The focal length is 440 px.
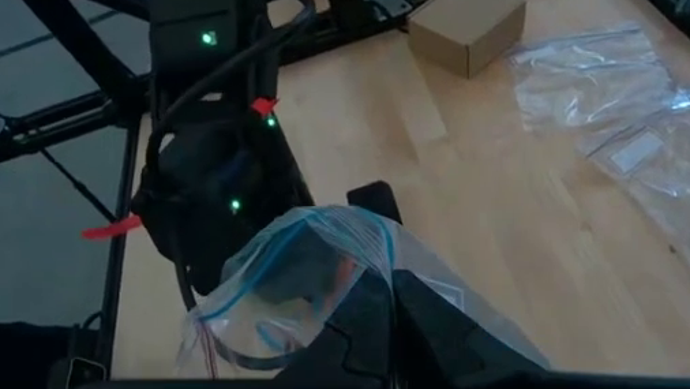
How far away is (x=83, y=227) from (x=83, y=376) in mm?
1322

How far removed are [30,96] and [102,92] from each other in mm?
1892

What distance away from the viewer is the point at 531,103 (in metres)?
0.515

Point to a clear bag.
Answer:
(310, 273)

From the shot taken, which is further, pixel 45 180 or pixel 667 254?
pixel 45 180

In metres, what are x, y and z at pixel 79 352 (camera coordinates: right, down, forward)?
(-0.265, 0.158, 0.431)

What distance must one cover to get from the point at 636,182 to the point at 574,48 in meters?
0.207

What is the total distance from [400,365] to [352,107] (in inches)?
20.52

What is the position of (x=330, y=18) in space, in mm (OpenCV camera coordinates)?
(-22, -267, 683)

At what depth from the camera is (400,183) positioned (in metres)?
0.498

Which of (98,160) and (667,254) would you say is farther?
(98,160)

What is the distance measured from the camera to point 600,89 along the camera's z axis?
49.9cm

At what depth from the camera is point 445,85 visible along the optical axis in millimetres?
569

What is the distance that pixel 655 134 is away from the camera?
1.472 ft

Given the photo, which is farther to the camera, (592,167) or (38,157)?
(38,157)

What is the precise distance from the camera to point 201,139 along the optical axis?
0.859ft

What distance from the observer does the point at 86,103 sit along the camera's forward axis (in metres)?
0.699

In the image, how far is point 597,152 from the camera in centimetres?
45.5
